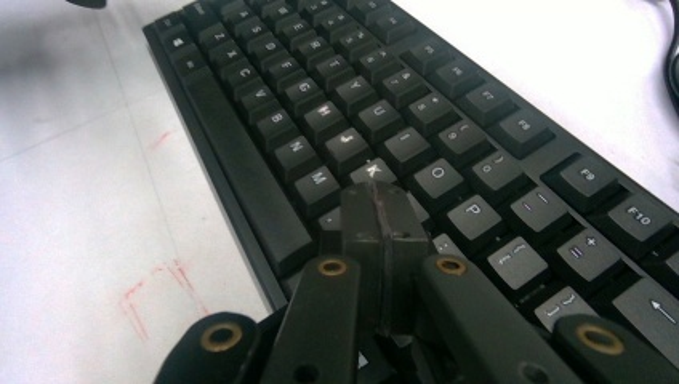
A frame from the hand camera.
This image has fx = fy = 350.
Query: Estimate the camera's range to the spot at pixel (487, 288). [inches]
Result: 2.4
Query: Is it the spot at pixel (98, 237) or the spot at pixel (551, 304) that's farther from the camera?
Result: spot at pixel (98, 237)
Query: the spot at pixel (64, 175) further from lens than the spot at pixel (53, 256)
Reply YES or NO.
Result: YES.
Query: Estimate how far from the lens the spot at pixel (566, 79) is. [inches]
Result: 6.8
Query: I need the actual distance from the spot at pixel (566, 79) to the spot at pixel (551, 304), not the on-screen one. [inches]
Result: 5.0
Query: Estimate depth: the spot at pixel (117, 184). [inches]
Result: 6.6
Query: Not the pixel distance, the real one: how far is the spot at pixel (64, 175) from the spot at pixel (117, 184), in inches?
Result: 1.3
